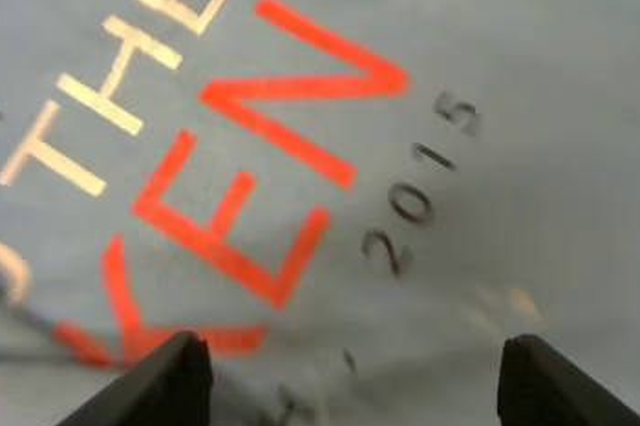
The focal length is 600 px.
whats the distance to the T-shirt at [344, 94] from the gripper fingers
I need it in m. 0.109
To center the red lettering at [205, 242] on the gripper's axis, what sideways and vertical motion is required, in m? left: 0.046, then down: 0.031
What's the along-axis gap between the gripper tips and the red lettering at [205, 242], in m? 0.081
